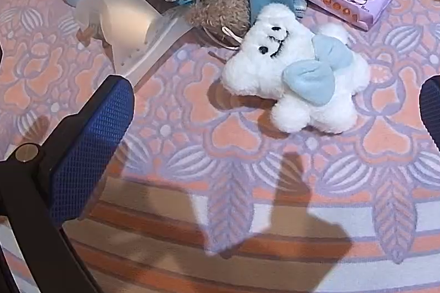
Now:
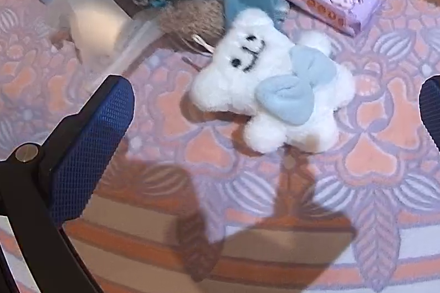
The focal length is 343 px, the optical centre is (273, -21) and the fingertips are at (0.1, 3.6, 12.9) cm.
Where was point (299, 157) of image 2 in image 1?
[321, 138]
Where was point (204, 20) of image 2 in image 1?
[231, 14]
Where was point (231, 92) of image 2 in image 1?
[260, 76]
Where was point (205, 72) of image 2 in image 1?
[234, 59]
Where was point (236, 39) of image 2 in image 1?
[263, 29]
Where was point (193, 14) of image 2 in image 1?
[220, 8]
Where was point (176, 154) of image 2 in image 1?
[204, 138]
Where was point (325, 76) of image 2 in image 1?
[344, 62]
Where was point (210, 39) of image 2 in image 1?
[237, 31]
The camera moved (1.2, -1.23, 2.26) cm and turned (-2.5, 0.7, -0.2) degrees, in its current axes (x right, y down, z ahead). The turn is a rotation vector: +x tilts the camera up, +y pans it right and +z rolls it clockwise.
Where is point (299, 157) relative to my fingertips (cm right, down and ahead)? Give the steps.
In image 1: (321, 138)
Lens distortion: too large to triangulate
Depth ≈ 18.3 cm
Right of the camera ≈ 1.5 cm
Down from the camera ≈ 10.5 cm
Offset = (right, down, depth) - fingertips = (1.5, 10.5, 18.3) - (0.1, 3.6, 12.9) = (1.4, 6.9, 5.4) cm
Between the fingers? no
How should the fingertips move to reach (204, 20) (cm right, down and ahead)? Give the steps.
In image 1: (231, 14)
Lens distortion: small
Without the rotation = (231, 14) rotated by (2.5, -0.7, 0.2) degrees = (227, -1)
Disparity in x = 227 - 204 = 23 px
Pixels from centre = 227 - 273 = -46 px
Depth = (focal length · move right - pixels from centre · move ahead) / disparity = (343 · 1.2 - (-46) · 2.26) / 23 = (411.6 - (-103.96)) / 23 = 515.56 / 23 = 22.4 cm
Right of the camera = (x - centre x) · depth / focal length = (204 - 273) · 22.4 / 343 = -4.5 cm
Down from the camera = (y - centre y) · depth / focal length = (20 - (-21)) · 22.4 / 343 = 2.7 cm
Offset = (right, down, depth) - fingertips = (-4.5, 2.7, 22.4) - (0.1, 3.6, 12.9) = (-4.6, -0.9, 9.5) cm
Between the fingers? no
